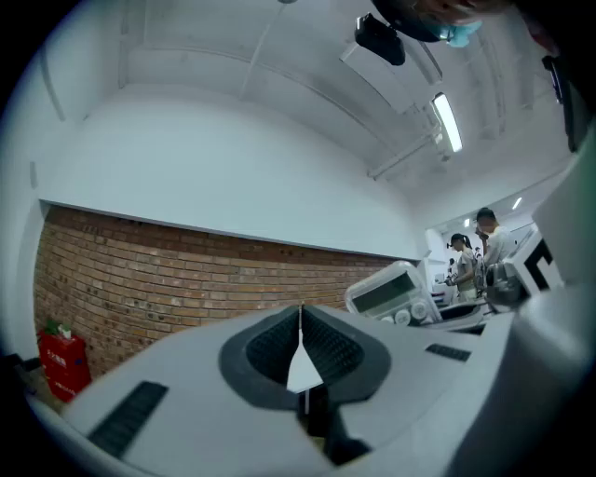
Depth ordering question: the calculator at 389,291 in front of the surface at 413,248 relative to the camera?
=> Yes.
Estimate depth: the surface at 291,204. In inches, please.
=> 43.1 in.
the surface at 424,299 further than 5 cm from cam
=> Yes.
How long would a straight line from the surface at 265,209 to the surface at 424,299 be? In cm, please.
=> 97.2 cm.
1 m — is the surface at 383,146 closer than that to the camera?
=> No.
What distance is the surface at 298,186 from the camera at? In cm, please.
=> 118.8 cm.
